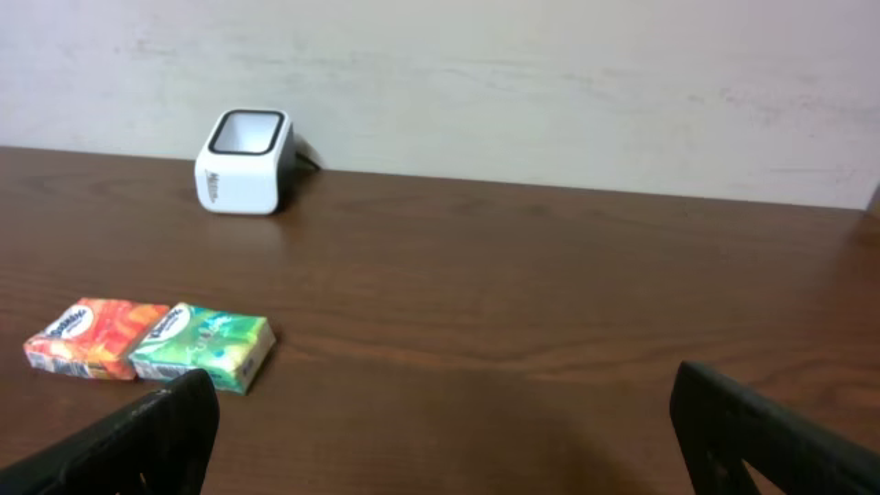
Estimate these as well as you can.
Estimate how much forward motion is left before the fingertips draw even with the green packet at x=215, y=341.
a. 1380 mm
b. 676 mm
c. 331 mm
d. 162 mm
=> d.
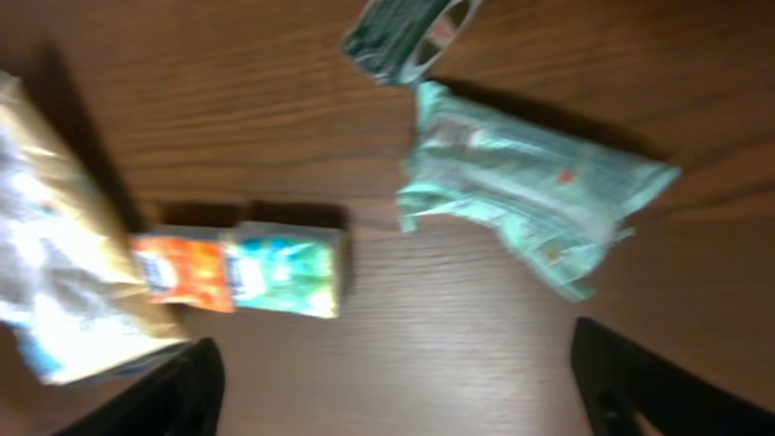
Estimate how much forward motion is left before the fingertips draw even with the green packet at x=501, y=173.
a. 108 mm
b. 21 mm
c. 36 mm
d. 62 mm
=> a.
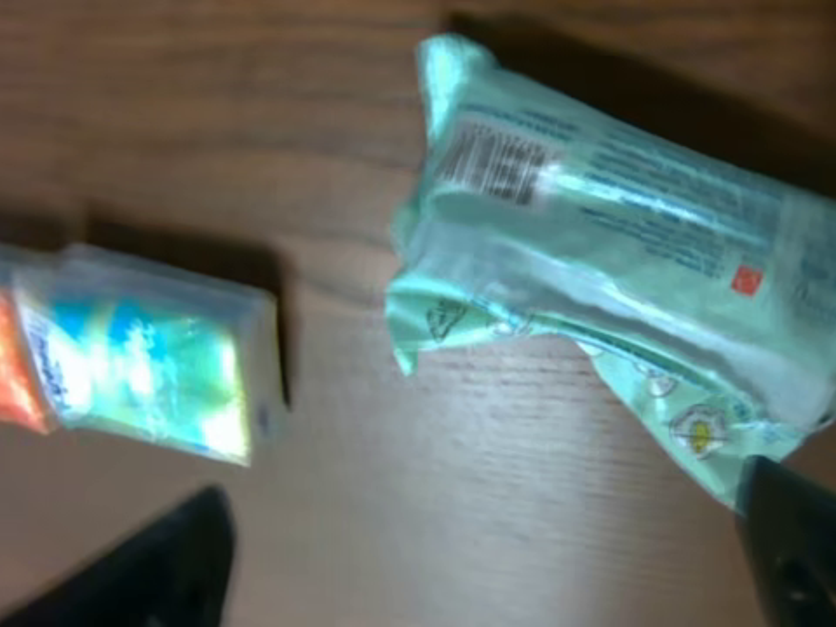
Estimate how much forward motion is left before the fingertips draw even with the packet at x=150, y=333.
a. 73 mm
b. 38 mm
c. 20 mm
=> a.
